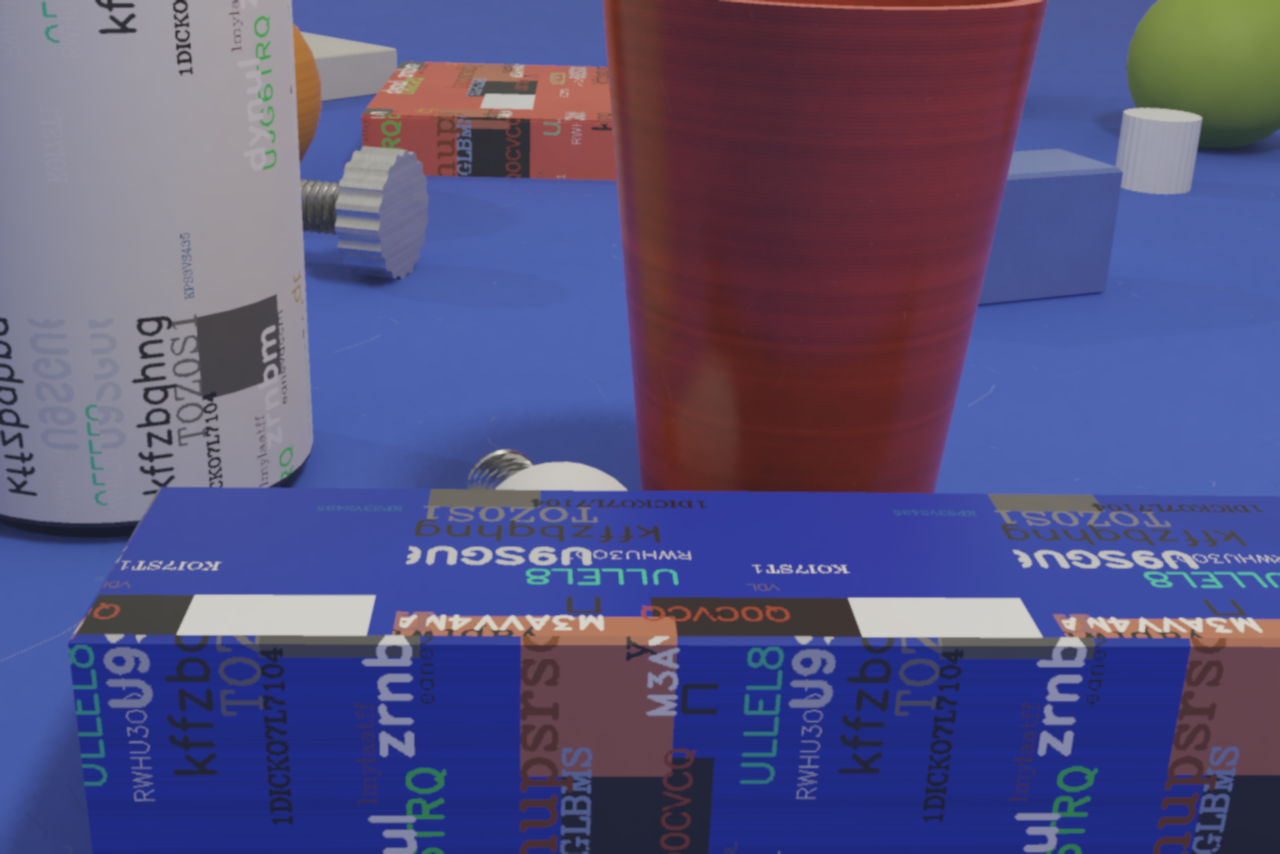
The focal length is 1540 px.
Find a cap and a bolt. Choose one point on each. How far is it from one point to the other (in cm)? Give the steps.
Cap: at (1158, 150), depth: about 60.4 cm
Bolt: at (372, 211), depth: about 44.2 cm
Gap in the image plane: about 28.3 cm
Depth gap = 60.4 - 44.2 = 16.2 cm
Distance = sqrt(gap in the image plane^2 + depth gap^2) = sqrt(28.3^2 + 16.2^2) = 32.6 cm
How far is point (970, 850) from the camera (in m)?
0.205
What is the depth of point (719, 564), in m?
0.211
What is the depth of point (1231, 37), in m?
0.656
